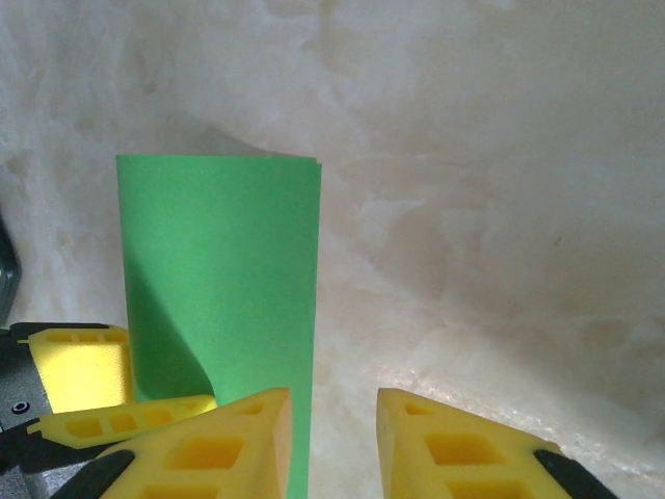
### How far does the camera sit from the spot at (597, 403)?
9 cm

### I'm wondering how far the spot at (289, 229) is from the spot at (420, 422).
8 cm

### What's the distance to the spot at (406, 183) from the camera position?
12 cm

### Can you estimate how far the spot at (597, 403) is from the spot at (375, 375)?
6 cm

### Give me the range from the camera to the spot at (449, 365).
12 cm

### How far into the scene is the spot at (420, 422), counting from the camera?
7 cm

